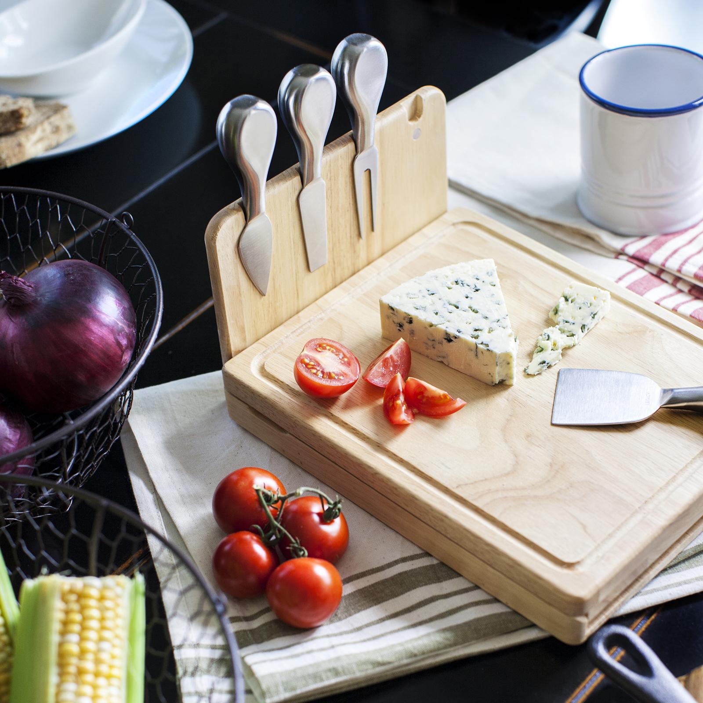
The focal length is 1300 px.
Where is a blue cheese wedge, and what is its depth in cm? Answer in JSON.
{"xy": [455, 320], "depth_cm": 74.1}
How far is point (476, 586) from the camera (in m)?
0.687
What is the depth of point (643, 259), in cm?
84.2
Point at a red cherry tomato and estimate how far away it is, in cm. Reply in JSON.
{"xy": [304, 591], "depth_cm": 65.1}
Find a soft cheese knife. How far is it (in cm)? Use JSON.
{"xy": [309, 145], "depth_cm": 71.8}
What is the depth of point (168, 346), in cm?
82.4
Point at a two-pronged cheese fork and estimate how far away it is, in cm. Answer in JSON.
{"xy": [362, 108], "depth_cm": 74.2}
